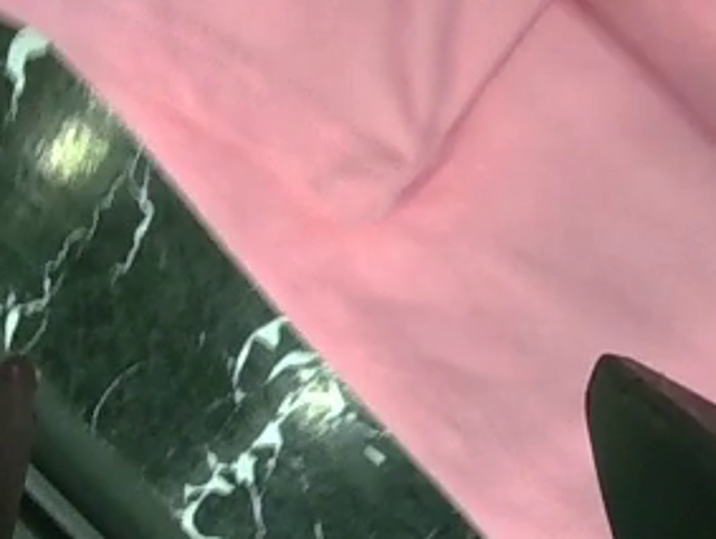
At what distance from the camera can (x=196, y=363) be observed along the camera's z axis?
0.287 meters

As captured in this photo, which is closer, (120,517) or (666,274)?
(666,274)

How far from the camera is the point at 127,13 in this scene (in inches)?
10.17

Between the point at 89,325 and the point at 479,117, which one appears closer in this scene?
the point at 479,117

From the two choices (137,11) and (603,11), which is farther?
(137,11)

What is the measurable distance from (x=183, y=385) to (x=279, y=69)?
9.8cm

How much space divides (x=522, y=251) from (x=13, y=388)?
0.147 m

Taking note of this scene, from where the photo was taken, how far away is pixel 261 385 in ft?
0.935

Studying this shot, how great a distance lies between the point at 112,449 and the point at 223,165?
0.099 m

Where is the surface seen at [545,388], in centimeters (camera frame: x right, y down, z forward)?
(4.8, 3.1, 26.0)

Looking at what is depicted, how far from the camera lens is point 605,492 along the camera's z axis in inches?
5.66

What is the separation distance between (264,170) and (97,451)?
0.109 metres

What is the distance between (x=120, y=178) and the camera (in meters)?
0.276

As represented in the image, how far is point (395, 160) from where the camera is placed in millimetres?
254

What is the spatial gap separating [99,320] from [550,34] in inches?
5.93

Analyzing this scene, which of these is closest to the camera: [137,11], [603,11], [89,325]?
[603,11]

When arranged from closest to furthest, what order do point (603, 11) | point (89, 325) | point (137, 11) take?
point (603, 11) < point (137, 11) < point (89, 325)

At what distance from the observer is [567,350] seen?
256 millimetres

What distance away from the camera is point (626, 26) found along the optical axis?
0.774 ft

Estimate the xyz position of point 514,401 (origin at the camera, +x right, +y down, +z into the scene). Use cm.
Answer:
(4.1, 3.4, 26.3)

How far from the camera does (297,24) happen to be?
0.820 feet

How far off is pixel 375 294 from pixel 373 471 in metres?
0.055

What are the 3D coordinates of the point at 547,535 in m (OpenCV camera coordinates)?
(0.051, 0.072, 0.272)
